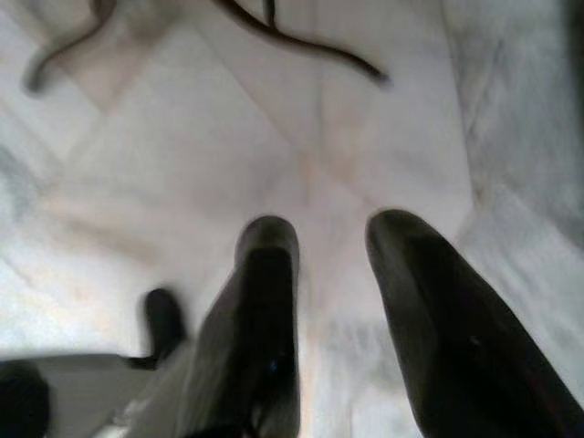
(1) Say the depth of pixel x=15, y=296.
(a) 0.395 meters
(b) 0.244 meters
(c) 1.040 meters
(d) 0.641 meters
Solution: d
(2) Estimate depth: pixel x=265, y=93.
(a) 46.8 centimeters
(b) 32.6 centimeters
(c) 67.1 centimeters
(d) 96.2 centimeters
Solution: c
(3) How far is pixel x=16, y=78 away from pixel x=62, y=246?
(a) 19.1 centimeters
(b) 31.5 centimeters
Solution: b
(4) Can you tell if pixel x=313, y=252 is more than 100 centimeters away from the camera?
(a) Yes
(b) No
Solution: b
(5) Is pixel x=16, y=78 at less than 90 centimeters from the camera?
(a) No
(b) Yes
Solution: b
